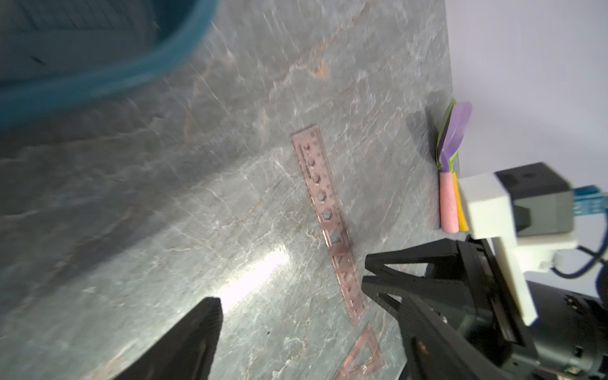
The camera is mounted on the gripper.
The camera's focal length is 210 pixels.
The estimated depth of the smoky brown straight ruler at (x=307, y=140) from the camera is 18.5cm.
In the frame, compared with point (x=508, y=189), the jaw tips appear lower.
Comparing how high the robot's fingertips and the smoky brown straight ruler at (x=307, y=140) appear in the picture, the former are lower.
